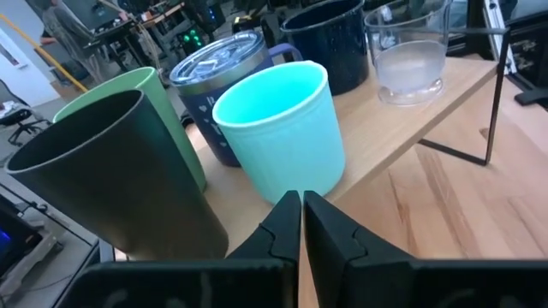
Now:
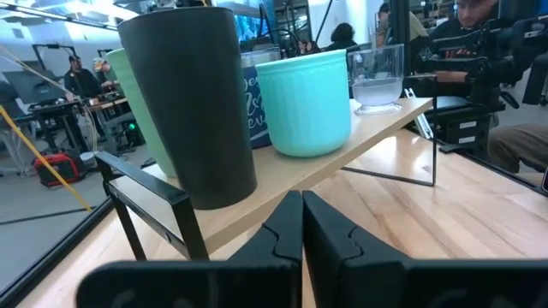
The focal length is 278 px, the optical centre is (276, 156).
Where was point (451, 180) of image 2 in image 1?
[515, 155]
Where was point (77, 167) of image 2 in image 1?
hidden
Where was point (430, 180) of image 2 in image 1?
[483, 157]
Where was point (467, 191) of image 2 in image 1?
[532, 177]
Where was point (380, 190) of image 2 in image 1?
[416, 166]
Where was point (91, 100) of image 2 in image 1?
[143, 15]
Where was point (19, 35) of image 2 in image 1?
out of view
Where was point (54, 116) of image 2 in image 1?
[117, 38]
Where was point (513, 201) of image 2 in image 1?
out of view
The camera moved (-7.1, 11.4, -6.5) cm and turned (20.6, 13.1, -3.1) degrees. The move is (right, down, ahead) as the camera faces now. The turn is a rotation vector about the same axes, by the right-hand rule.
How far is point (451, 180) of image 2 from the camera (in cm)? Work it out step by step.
Match in image 1: (515, 155)
Lens distortion: small
With the camera's turn undone = (515, 155) rotated by (-20.6, -13.1, 3.1) degrees = (430, 262)
Shift in y = 262 − 180 = 82 px
Pixels from centre = 262 − 156 = 106 px
Depth = (focal length × move down − pixels from centre × move ahead) ÷ shift = (278 × 11.4 − 106 × (-6.5)) ÷ 82 = (3169.2 − (-689)) ÷ 82 = 3858.2 ÷ 82 = 47.1 cm
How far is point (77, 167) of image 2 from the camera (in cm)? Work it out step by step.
Match in image 1: hidden, so can't triangulate
Depth by eye ≈ 390.4 cm
